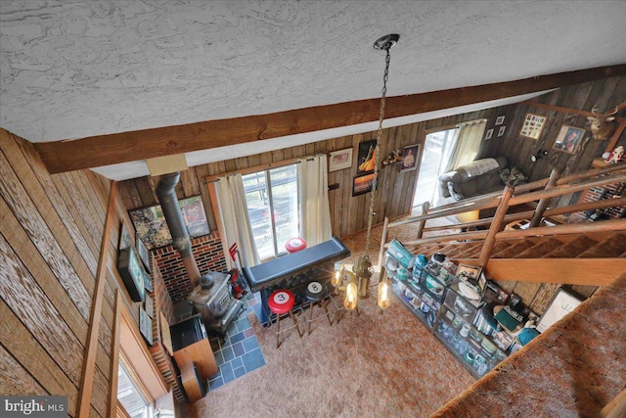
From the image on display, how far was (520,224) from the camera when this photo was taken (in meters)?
4.57

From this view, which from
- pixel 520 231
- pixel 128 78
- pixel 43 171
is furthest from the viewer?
pixel 520 231

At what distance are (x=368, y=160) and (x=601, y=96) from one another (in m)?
4.44

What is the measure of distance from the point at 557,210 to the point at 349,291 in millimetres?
2403

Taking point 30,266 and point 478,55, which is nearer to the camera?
point 30,266

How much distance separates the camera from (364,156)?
546 centimetres

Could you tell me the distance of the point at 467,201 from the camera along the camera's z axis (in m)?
3.63

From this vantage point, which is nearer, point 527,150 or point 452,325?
point 452,325

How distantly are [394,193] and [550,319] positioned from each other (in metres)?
3.91

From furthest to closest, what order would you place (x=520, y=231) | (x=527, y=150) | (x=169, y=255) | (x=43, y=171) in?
1. (x=527, y=150)
2. (x=169, y=255)
3. (x=520, y=231)
4. (x=43, y=171)

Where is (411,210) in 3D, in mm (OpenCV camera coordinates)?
(2407, 48, 6961)

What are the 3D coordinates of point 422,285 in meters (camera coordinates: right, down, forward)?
(1.57, 1.10, 4.09)

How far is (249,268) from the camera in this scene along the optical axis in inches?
170

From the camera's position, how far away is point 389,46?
1.34 meters

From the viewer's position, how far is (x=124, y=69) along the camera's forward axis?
98 cm

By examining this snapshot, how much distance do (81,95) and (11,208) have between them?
0.49m

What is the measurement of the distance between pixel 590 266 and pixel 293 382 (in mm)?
3365

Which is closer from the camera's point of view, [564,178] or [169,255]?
[564,178]

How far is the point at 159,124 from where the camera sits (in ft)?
5.86

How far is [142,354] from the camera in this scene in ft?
8.25

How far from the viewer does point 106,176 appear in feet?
10.4

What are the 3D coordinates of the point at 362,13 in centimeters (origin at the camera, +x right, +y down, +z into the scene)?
(18, -71, 103)

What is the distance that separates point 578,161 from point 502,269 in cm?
486
